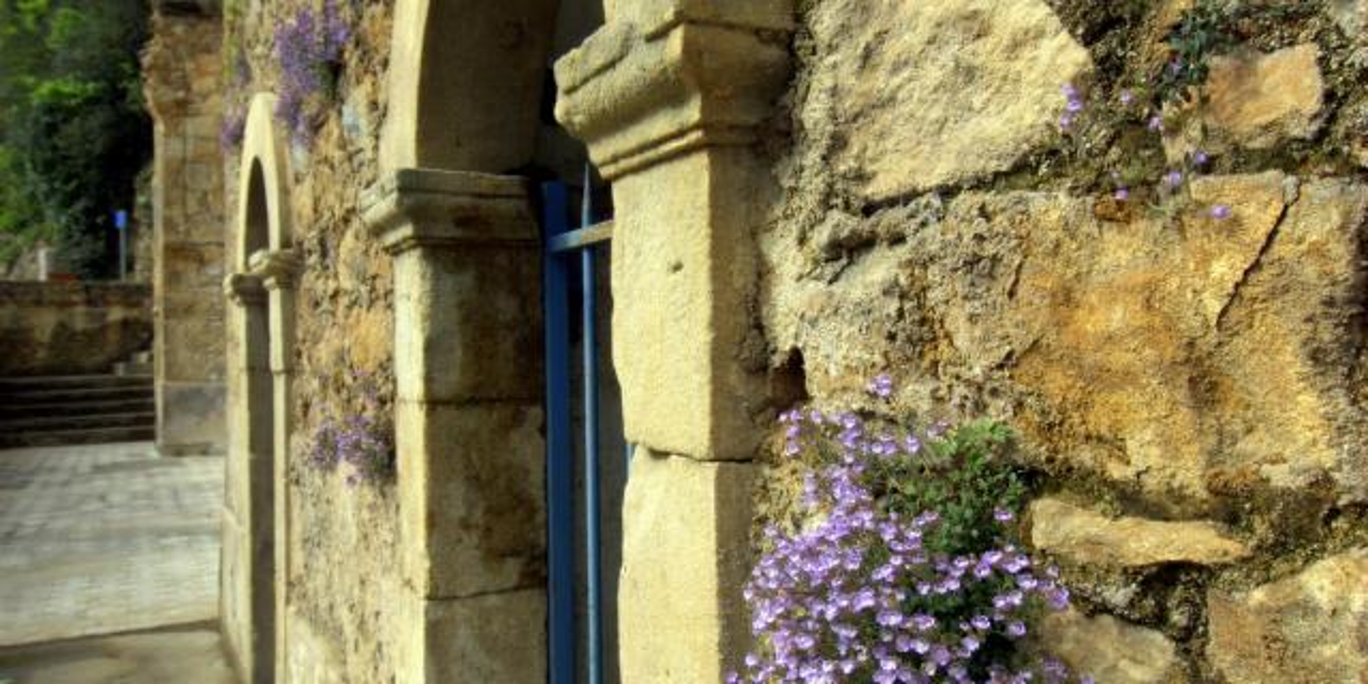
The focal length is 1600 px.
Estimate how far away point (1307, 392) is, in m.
1.537
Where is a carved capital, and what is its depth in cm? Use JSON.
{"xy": [447, 210], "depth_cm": 333.1}
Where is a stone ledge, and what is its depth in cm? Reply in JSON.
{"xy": [672, 84], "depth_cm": 209.4}
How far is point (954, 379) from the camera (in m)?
1.851
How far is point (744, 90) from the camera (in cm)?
210.0
